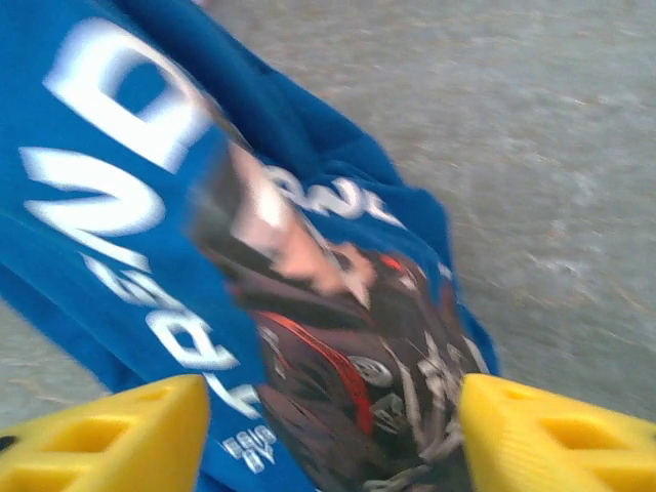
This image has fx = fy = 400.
Prompt: How far in front of the end effector tip, along its axis, is the graphic located at (367,361)? Measure in meters. Round it.
Response: Around 0.02 m forward.

Prompt: From the jaws, how far left or right is the graphic located at (367,361)? Measure in meters. Round it.
Response: Should be 0.01 m right.

